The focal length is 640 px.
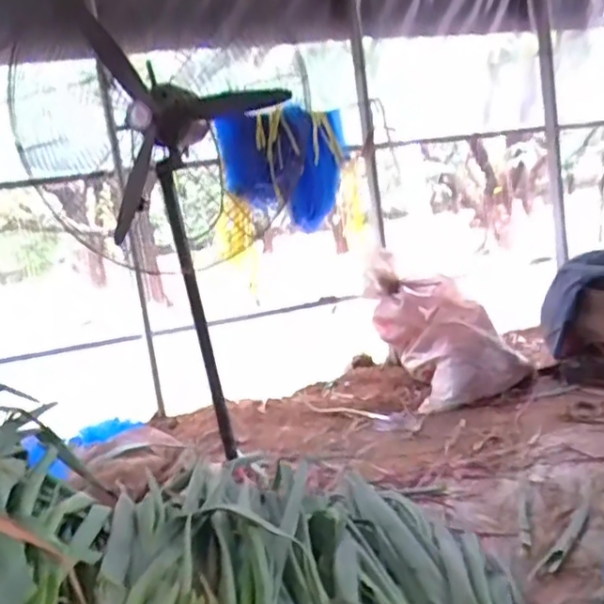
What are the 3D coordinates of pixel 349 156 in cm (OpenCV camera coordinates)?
(19.8, -60.2, 264.2)

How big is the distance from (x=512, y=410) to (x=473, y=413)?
14.2 cm

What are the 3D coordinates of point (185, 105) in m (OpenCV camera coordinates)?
(-0.281, -0.473, 1.537)

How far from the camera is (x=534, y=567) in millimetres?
1371

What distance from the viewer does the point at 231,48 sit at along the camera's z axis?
8.535ft

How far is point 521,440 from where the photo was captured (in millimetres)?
2011

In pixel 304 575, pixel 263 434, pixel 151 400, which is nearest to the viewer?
pixel 304 575

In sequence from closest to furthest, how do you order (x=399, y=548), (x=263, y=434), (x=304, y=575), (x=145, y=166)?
(x=304, y=575), (x=399, y=548), (x=145, y=166), (x=263, y=434)

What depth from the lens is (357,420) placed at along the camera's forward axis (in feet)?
7.702

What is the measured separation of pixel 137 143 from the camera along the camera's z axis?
1.581m

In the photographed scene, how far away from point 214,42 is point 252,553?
218.2 cm

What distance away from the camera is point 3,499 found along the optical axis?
0.709 meters

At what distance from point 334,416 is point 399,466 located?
574 millimetres

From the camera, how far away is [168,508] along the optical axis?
93.6cm

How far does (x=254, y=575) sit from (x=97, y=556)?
0.649ft

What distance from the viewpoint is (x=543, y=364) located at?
2771mm

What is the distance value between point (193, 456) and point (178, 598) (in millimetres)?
1395

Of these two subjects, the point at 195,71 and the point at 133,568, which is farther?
the point at 195,71

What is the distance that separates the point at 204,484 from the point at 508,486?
99.9cm

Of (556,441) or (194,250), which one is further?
(194,250)

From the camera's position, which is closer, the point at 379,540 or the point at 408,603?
the point at 408,603

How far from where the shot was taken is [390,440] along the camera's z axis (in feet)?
7.138

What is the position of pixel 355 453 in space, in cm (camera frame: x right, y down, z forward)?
(17.9, 50.7, 213.8)
